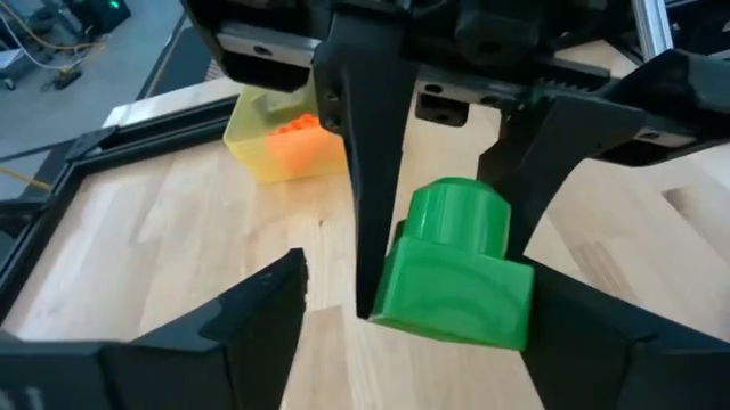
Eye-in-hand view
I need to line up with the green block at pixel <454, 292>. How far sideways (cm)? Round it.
right by 1 cm
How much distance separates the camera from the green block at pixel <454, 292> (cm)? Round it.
8 cm
